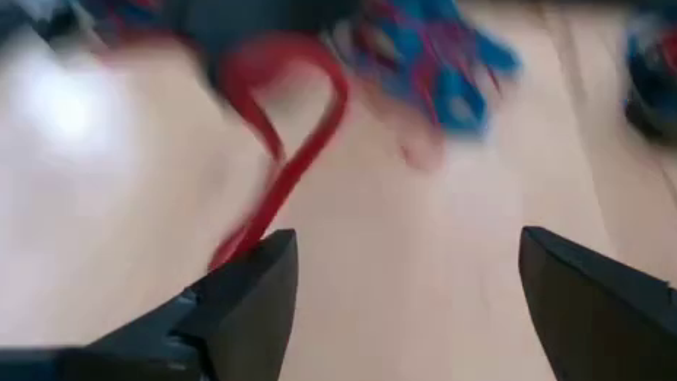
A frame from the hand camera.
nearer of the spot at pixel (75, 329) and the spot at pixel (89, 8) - the spot at pixel (75, 329)
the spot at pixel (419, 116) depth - 347mm
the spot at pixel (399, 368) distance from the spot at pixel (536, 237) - 143mm
